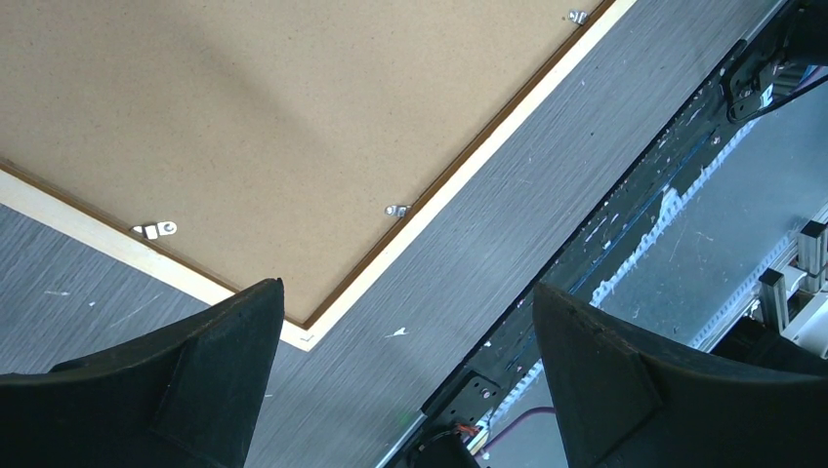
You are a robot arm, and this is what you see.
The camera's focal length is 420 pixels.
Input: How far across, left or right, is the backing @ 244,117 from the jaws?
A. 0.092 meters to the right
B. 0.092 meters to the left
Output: B. 0.092 meters to the left
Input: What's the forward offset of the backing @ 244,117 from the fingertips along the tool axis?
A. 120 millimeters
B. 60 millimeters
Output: A. 120 millimeters
